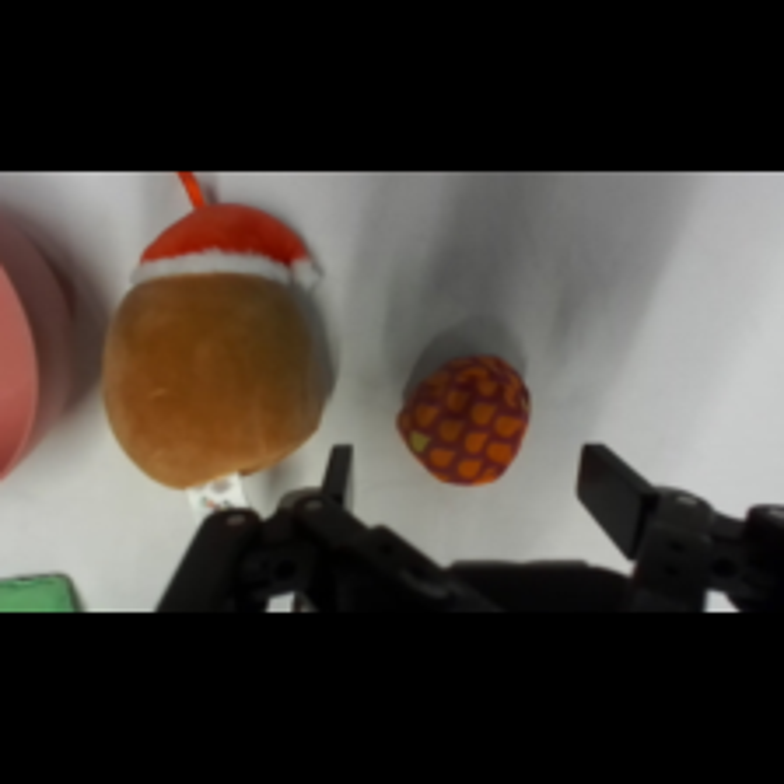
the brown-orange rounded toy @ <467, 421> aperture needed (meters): 0.063
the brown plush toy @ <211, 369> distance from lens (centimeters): 16.7
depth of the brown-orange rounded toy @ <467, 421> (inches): 7.9
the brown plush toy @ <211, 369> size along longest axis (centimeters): 12.9
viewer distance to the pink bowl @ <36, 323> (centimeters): 18.0
